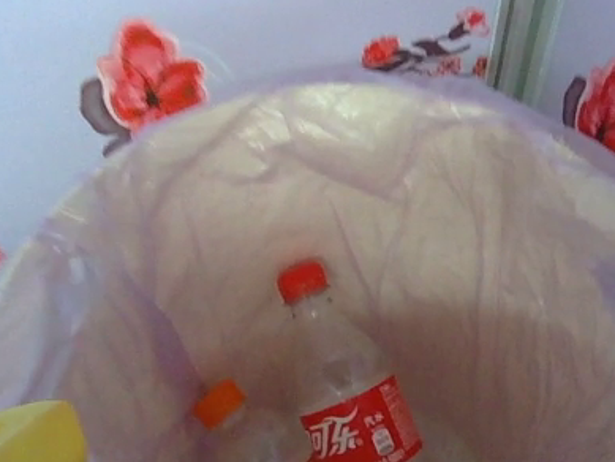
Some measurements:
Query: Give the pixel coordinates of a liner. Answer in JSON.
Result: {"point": [550, 279]}
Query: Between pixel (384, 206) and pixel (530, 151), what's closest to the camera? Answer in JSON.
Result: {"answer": "pixel (530, 151)"}
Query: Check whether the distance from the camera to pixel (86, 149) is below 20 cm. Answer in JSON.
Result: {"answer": false}
